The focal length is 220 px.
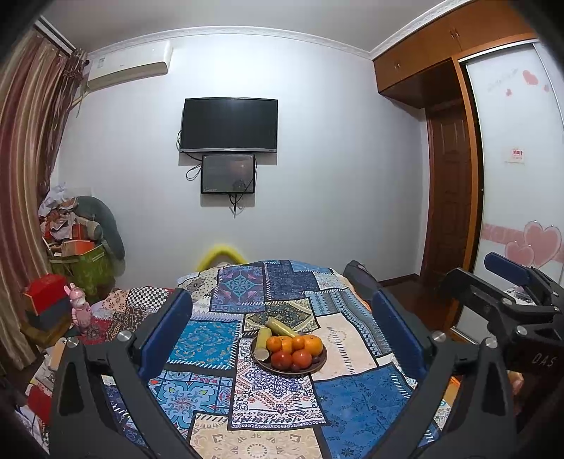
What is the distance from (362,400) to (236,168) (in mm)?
1508

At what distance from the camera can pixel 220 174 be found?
4.864 ft

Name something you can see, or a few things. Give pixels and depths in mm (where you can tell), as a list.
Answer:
- wardrobe door (514,155)
- patchwork cloth (360,399): 319 mm

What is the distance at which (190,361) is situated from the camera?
413mm

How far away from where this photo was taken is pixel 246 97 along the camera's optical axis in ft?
4.729

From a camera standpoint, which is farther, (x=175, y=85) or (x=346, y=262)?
(x=346, y=262)

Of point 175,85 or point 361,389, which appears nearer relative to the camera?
point 361,389

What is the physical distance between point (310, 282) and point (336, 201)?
1112 mm

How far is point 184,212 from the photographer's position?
1.532 meters

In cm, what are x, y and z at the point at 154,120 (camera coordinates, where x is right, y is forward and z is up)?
(-102.7, 134.8, 85.4)

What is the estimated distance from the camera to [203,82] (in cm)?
138.6

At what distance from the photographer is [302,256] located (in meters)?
1.829

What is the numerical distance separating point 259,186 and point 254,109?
2.001ft

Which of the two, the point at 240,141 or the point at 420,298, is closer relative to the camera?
the point at 240,141

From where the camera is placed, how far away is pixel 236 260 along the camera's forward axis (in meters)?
1.661

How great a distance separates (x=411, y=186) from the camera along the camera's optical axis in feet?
6.624

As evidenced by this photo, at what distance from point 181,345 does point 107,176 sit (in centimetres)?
161.6

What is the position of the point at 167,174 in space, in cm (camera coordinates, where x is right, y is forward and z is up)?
(-88.3, 145.4, 41.3)
